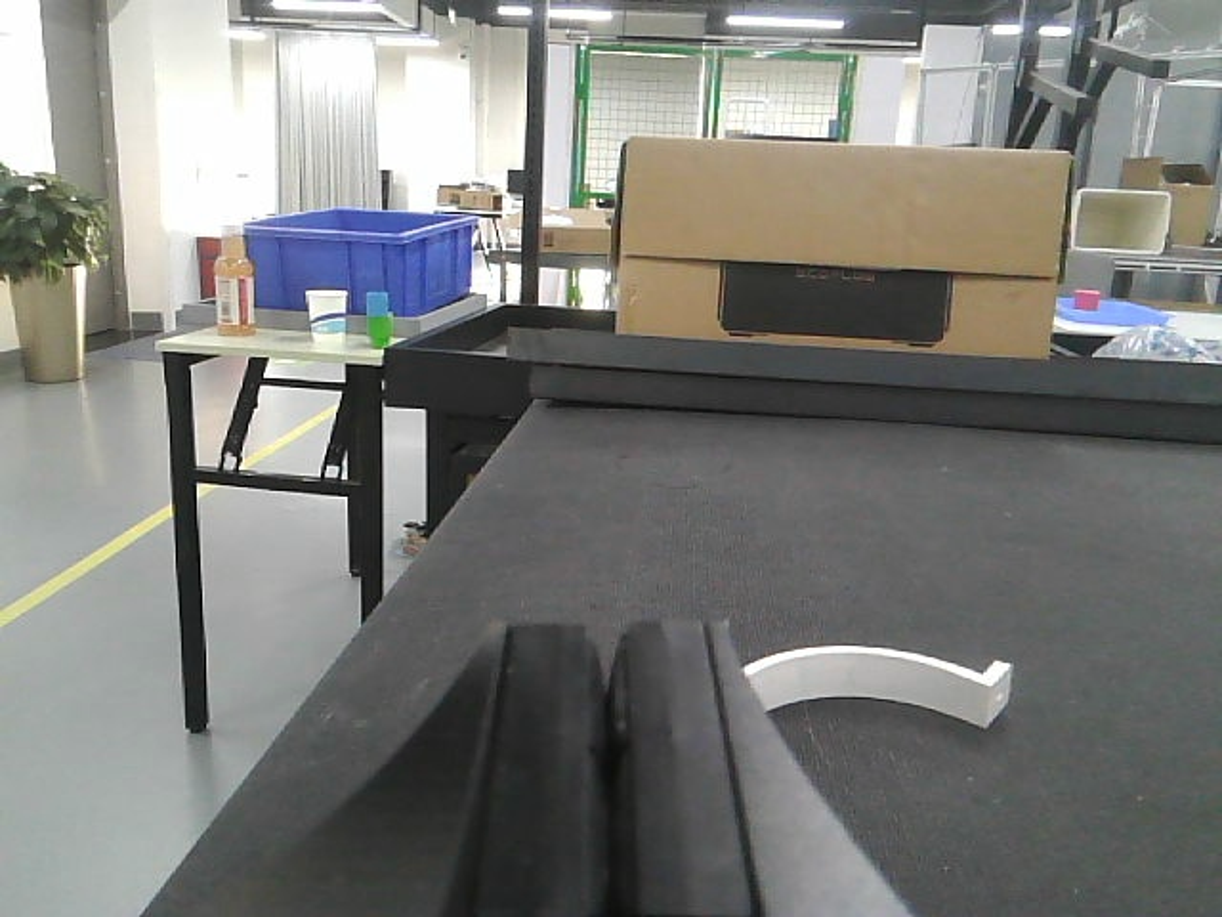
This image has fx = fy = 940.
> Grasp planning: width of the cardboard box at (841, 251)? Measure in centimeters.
22.2 centimeters or so.
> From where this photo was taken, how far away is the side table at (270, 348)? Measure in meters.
Roughly 1.708 meters.
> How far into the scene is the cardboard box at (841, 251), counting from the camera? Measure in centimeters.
Depth: 106.6 centimeters.
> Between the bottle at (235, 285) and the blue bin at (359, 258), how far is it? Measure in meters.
Somewhere around 0.236 meters.
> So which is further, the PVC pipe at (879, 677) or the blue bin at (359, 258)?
It would be the blue bin.
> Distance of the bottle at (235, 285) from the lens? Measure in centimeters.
Approximately 177.8 centimeters.
